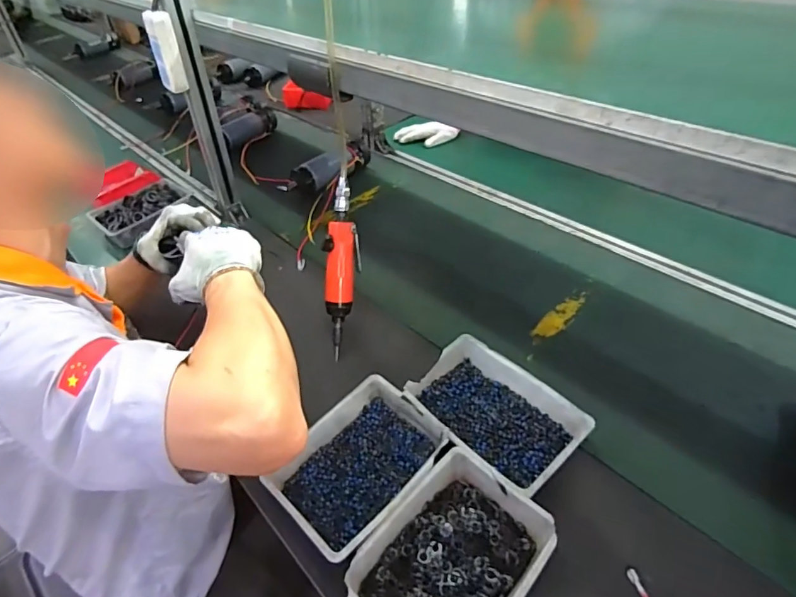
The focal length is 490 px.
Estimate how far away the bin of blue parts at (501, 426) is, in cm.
63.4
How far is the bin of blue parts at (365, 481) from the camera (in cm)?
60.4
